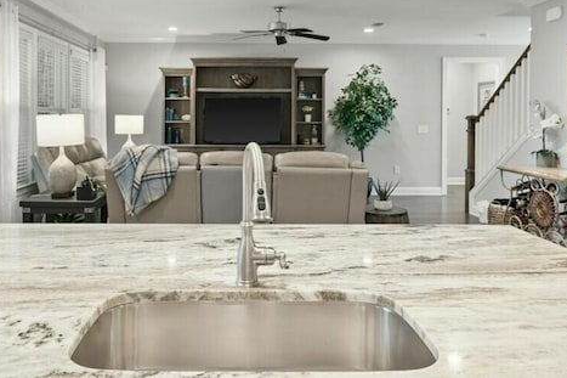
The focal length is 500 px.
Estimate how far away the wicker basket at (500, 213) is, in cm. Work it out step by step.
Endpoints: (498, 200), (498, 224)
Physical span: about 23.4 cm
Span in pixels = 224 - 200 = 24 px
Depth = focal length * physical span / span in pixels = 500 * 23.4 / 24 = 487.5 cm
